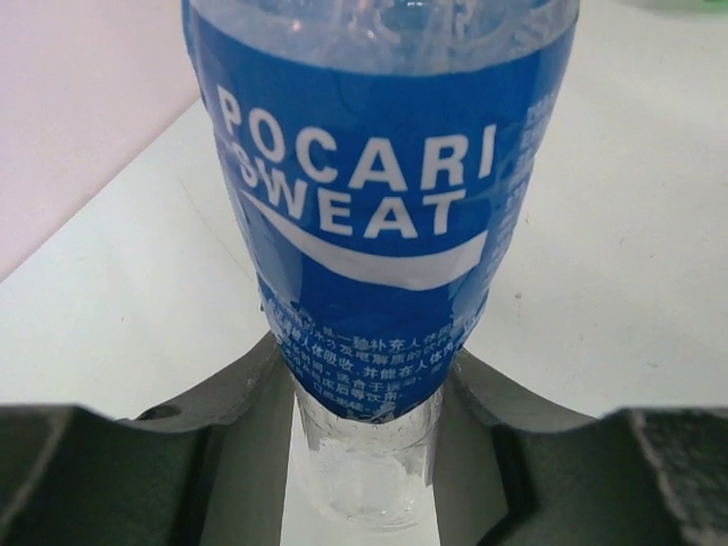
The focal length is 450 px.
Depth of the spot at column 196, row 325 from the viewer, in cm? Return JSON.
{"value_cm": 39.7}

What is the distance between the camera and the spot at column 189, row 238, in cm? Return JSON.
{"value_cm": 44.9}

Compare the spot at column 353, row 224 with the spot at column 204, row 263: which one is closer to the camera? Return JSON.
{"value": "spot at column 353, row 224"}

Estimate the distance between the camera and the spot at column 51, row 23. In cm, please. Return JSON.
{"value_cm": 42.9}

